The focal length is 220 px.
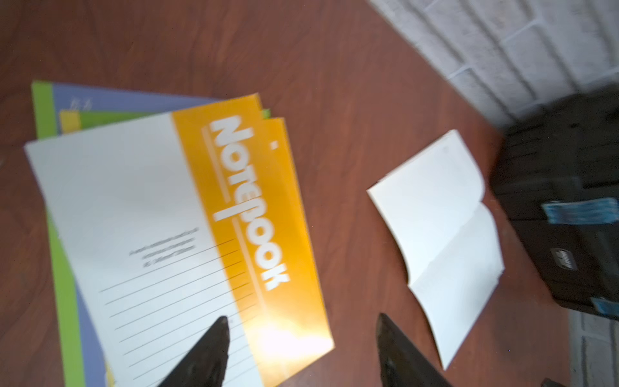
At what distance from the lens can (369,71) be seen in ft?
1.01

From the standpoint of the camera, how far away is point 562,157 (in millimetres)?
343

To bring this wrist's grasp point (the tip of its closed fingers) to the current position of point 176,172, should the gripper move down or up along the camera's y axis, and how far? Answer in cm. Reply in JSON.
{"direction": "up", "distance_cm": 6.9}

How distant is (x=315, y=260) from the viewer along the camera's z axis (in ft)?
0.77

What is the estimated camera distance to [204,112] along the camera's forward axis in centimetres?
16.6

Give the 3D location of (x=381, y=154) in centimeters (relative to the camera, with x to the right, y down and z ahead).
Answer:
(10.7, -5.8, 30.1)

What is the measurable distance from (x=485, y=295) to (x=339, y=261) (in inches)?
12.51

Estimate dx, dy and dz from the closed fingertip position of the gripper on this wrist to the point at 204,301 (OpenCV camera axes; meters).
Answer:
(-0.074, 0.020, 0.065)

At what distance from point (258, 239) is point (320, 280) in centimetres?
9.5

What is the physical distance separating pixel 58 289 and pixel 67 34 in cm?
17.2

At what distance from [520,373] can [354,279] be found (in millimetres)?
442

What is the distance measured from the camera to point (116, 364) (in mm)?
137

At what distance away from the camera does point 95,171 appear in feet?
0.45

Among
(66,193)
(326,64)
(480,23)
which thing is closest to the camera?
(66,193)

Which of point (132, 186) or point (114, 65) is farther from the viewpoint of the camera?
point (114, 65)

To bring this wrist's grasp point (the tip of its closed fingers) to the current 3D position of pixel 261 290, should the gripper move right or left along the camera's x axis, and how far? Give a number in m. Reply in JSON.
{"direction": "left", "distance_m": 0.036}

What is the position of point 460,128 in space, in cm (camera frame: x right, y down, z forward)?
(28.8, -12.2, 40.0)

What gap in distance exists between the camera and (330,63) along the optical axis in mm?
276

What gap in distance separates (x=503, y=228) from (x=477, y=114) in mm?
219

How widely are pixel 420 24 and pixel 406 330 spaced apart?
17.52 inches

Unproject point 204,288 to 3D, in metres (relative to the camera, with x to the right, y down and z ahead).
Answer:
(-0.074, 0.062, 0.161)

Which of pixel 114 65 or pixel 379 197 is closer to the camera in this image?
pixel 114 65

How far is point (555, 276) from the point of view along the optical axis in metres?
0.46

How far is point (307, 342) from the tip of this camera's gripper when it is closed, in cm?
12.3

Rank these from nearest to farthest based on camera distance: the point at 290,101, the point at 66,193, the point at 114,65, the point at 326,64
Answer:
the point at 66,193
the point at 114,65
the point at 290,101
the point at 326,64

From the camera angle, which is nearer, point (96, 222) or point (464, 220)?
point (96, 222)

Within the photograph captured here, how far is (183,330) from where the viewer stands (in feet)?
0.50
